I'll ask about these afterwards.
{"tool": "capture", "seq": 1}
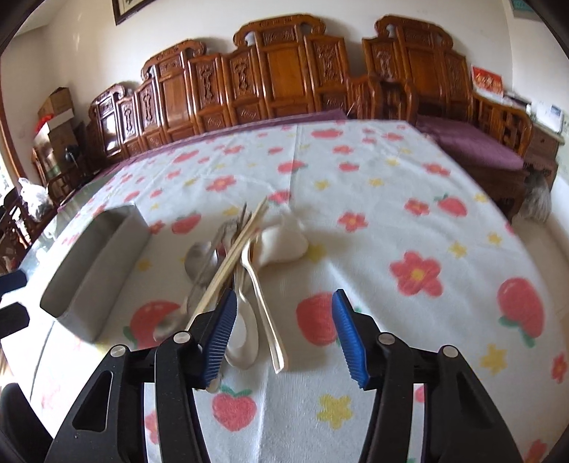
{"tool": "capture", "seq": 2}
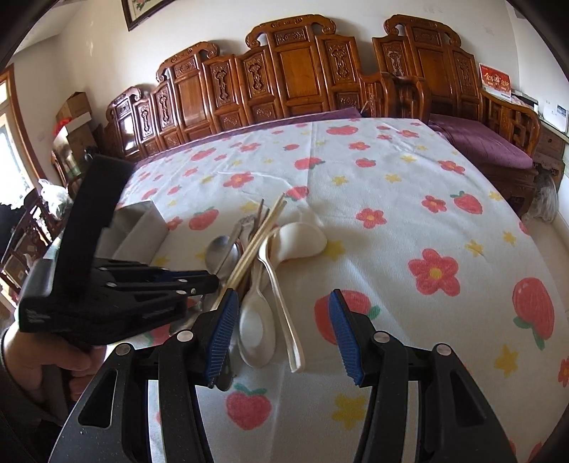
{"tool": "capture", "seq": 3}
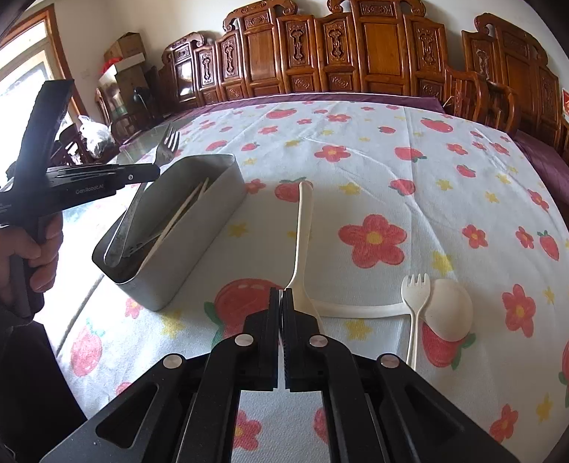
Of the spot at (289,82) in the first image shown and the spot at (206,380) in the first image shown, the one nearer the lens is the spot at (206,380) in the first image shown.
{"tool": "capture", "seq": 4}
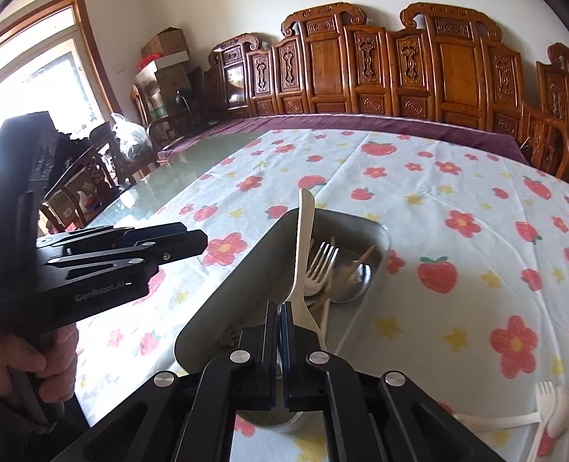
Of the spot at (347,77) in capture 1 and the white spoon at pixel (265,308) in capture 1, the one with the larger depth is the spot at (347,77) in capture 1.
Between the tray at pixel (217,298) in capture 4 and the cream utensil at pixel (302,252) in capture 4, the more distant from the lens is the tray.
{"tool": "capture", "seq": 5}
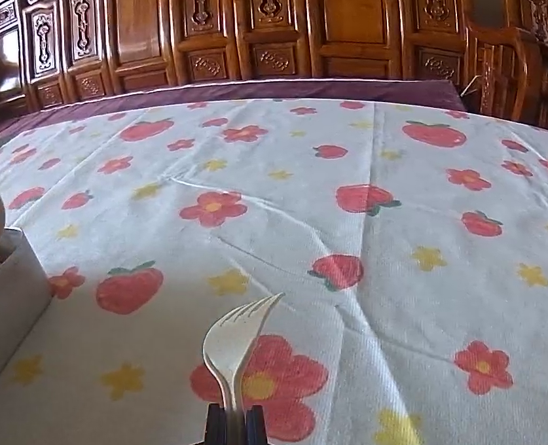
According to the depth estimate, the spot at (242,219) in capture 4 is 38.4cm from the camera.
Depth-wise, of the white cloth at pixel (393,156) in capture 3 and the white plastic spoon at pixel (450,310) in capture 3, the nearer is the white plastic spoon.
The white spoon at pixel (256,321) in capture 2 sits 15.8cm from the camera.
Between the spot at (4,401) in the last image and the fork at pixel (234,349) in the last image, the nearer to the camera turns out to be the fork at pixel (234,349) in the last image.
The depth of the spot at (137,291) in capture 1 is 22.3cm.
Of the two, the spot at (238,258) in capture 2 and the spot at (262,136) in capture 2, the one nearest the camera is the spot at (238,258) in capture 2.
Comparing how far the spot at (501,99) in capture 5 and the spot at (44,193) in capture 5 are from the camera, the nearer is the spot at (44,193) in capture 5.
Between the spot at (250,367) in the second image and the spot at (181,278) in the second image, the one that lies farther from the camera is the spot at (181,278) in the second image.
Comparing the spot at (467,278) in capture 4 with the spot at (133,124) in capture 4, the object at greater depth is the spot at (133,124) in capture 4.
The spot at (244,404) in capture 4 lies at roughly 6.2cm from the camera.
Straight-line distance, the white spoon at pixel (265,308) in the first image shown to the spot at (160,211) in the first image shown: 28.8cm.
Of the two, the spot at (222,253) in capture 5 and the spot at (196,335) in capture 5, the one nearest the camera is the spot at (196,335) in capture 5.
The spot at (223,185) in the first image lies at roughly 37.5cm from the camera.
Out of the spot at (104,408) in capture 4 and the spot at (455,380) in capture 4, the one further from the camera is the spot at (104,408) in capture 4.
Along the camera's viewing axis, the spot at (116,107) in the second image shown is 118.5cm out.
